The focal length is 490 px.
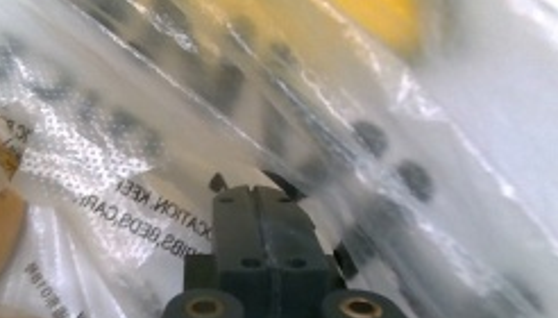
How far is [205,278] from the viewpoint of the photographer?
0.085m

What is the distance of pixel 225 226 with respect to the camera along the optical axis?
3.65 inches

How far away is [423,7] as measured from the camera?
5.30 inches

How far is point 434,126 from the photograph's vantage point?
0.412 feet

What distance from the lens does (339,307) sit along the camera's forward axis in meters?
0.072

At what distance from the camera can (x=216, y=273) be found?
3.16 inches

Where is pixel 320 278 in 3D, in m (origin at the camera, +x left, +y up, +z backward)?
(-0.007, -0.019, -0.081)

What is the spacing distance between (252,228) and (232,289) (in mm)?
16

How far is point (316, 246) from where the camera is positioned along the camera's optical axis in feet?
0.289

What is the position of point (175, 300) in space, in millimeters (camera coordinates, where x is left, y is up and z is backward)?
(15, -21, -71)

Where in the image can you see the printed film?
(182, 73)

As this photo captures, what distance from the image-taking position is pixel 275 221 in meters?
0.096
